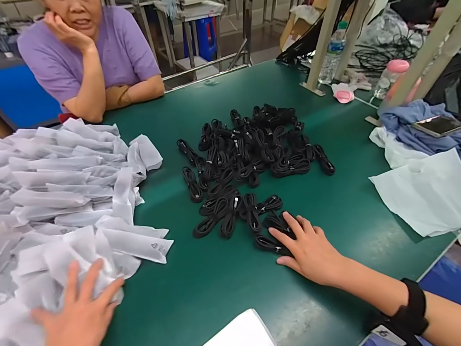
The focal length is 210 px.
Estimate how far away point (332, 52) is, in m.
0.84
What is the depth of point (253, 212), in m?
0.49
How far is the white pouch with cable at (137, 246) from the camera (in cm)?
45.3
